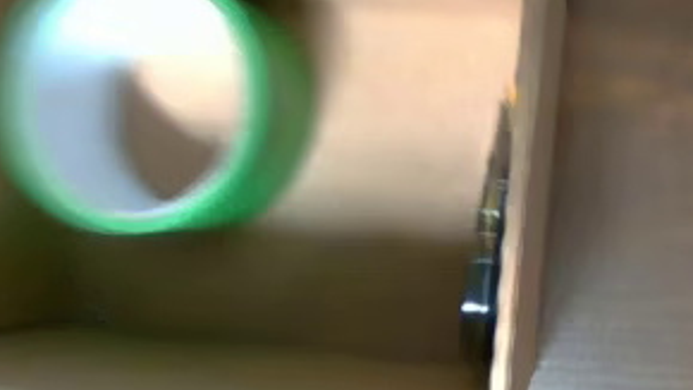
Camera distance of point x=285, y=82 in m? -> 0.274
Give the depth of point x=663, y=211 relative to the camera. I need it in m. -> 0.266
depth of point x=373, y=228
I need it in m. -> 0.296
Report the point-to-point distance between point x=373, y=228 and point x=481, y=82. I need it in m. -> 0.067
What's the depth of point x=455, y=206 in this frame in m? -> 0.286
